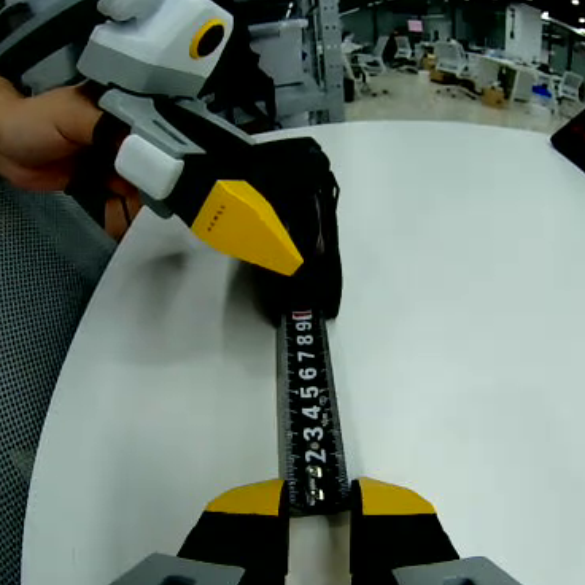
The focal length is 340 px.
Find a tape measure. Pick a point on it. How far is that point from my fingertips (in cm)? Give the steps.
Where the fingertips would meet: at (331, 464), depth ≈ 12.5 cm
Tape measure: at (313, 472), depth ≈ 11.2 cm
Forward = object depth - fingertip depth = 11.2 - 12.5 = -1.3 cm
Right of the fingertips ≈ -0.7 cm
Down from the fingertips ≈ -0.3 cm
Distance = √(forward² + right² + down²) = √((-1.3)² + (-0.7)² + (-0.3)²) = 1.5 cm
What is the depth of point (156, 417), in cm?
15.1
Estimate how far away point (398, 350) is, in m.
0.17
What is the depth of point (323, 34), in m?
0.65
